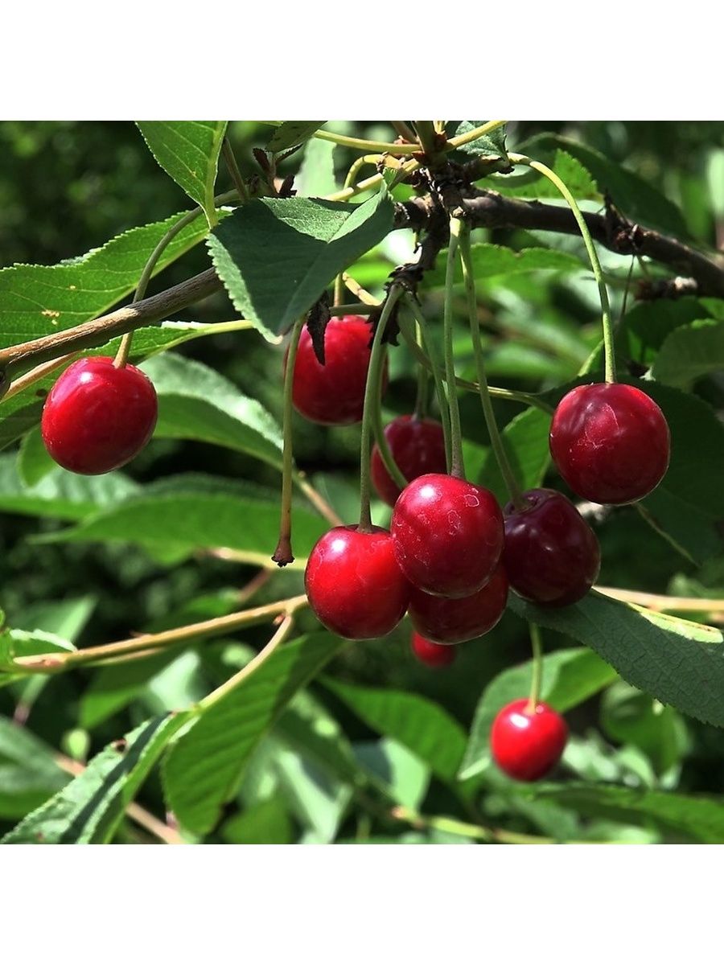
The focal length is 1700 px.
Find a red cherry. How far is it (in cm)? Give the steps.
Location: (447, 535)
Opposite edges: (429, 473), (464, 595)
Apparent size = √((464 - 429)² + (595 - 473)²) = 127 px
Real size ≈ 1.9 cm
Depth = focal length × real size / apparent size = 1700 × 1.9 / 127 = 25.4 cm
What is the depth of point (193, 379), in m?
0.404
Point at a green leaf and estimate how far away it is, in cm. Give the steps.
Location: (236, 732)
Opposite edges: (173, 811), (318, 633)
Apparent size = √((318 - 173)² + (811 - 633)²) = 230 px
Real size ≈ 5.0 cm
Depth = focal length × real size / apparent size = 1700 × 5.0 / 230 = 37.0 cm
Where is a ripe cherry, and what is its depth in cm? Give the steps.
Location: (610, 442)
Opposite edges: (569, 392), (651, 490)
Apparent size = √((651 - 569)² + (490 - 392)²) = 128 px
Real size ≈ 2.0 cm
Depth = focal length × real size / apparent size = 1700 × 2.0 / 128 = 26.6 cm
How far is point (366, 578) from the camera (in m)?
0.264
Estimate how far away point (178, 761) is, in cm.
37.0
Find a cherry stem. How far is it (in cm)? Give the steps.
Location: (482, 375)
Opposite edges: (462, 227), (516, 508)
Apparent size = √((516 - 462)² + (508 - 227)²) = 286 px
Real size ≈ 4.8 cm
Depth = focal length × real size / apparent size = 1700 × 4.8 / 286 = 28.5 cm
